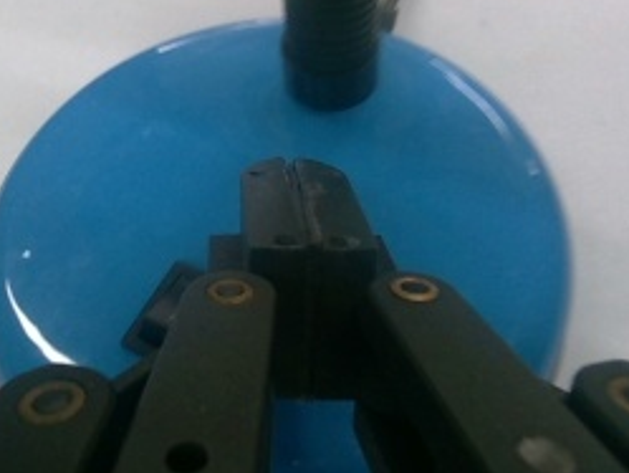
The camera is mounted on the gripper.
I want to know how far the surface at column 99, row 342 is from the camera. Round it. Tell me briefly.

Depth: 11 cm.

Find out if the surface at column 54, row 24 is farther than 40 cm from the camera
True or false?

false

Estimate how far from the lens the surface at column 94, row 31 is. Round it. Answer in a sentence.

The surface at column 94, row 31 sits about 20 cm away.

How much farther away does the surface at column 498, row 276 sit than the surface at column 236, row 294? Round it. Answer in a sentence.

The surface at column 498, row 276 sits 4 cm further back.

Depth of the surface at column 59, row 337 from the viewer? Round it. Tell me briefly.

11 cm or so.

